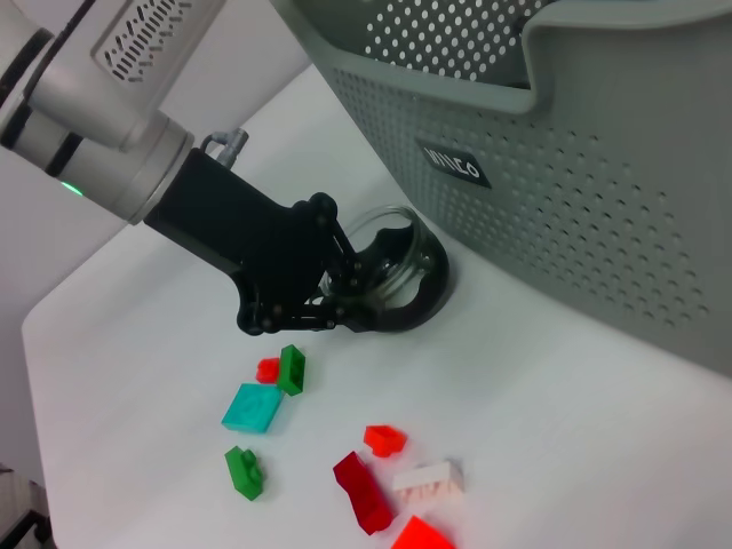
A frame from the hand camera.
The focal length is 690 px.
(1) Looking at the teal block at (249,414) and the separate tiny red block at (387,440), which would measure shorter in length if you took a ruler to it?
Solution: the separate tiny red block
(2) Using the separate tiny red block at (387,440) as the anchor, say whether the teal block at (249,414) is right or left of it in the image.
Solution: left
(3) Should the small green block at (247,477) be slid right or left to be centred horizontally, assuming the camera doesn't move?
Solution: right
